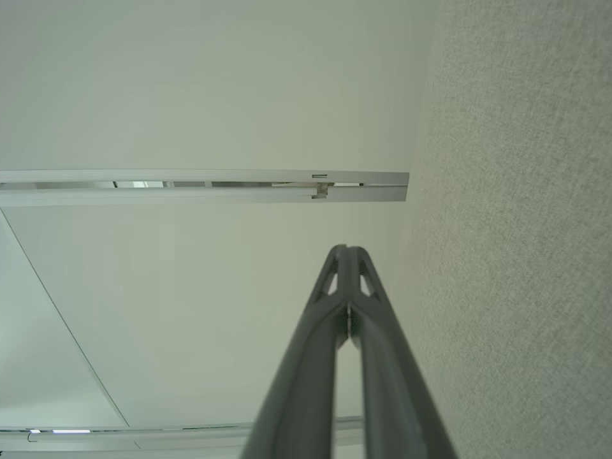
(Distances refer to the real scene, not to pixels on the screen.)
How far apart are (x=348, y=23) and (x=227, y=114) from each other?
0.26 meters

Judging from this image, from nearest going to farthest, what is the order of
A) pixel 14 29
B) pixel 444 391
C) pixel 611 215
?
pixel 611 215, pixel 444 391, pixel 14 29

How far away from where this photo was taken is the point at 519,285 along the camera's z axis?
18.3cm

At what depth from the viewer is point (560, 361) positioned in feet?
0.49

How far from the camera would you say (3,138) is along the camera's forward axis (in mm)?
585

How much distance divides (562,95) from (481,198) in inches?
3.58

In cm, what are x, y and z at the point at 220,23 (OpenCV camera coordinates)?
(-13.6, -32.6, 50.3)

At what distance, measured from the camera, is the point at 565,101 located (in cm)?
14.6

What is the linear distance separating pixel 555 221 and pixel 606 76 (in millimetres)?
72

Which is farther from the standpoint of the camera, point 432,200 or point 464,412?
point 432,200

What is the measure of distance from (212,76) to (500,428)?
0.60 metres

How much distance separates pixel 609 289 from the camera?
0.12 m

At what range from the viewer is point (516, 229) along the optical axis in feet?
0.61

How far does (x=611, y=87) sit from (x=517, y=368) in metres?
0.16

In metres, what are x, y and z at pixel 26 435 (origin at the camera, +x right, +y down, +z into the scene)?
(-0.865, 0.638, 0.999)

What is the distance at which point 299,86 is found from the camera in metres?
0.54

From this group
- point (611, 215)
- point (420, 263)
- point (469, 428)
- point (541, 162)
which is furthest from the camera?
point (420, 263)

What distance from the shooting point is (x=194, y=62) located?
0.53 meters

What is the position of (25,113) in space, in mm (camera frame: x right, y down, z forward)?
(-479, -199, 561)

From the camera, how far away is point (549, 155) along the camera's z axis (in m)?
0.16

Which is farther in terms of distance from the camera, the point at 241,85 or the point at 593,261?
the point at 241,85

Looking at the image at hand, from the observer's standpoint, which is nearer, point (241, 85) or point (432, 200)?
point (432, 200)

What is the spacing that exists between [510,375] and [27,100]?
76.7 cm
